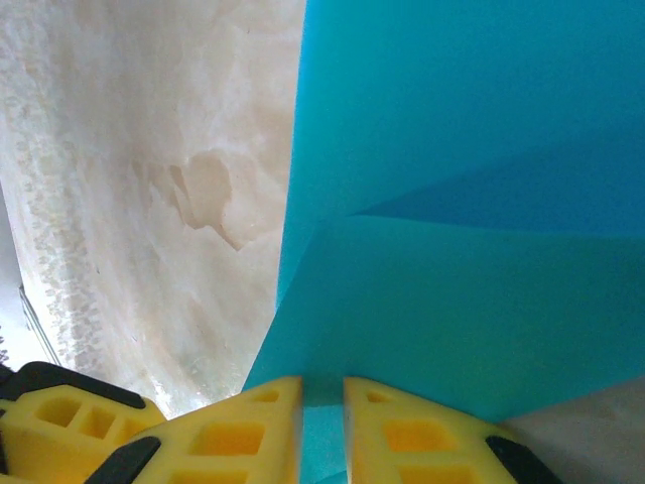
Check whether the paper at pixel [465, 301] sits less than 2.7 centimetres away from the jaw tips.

No

